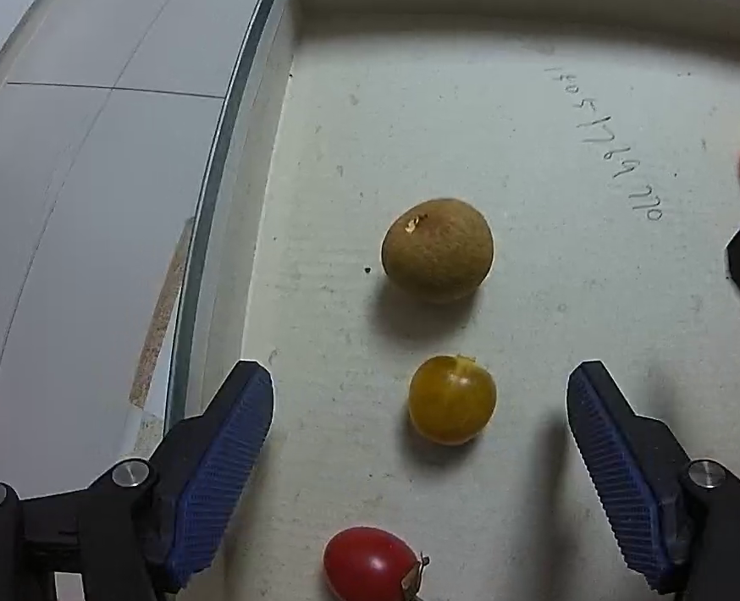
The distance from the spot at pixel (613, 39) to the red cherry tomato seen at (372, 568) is 18.5 centimetres.
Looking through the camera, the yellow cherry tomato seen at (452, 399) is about 11.8 centimetres away.
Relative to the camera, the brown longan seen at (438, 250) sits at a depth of 12.1 centimetres.
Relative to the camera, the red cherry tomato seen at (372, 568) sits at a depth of 11.1 centimetres.
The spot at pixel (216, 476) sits 9.1 centimetres from the camera.
